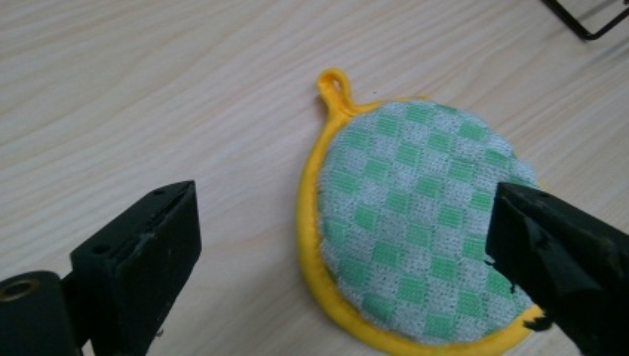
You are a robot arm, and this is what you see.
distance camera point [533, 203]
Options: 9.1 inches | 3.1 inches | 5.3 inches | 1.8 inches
3.1 inches
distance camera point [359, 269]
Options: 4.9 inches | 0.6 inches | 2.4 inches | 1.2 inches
4.9 inches
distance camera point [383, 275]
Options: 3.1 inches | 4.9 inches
4.9 inches
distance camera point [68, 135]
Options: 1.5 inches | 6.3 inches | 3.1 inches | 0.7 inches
6.3 inches
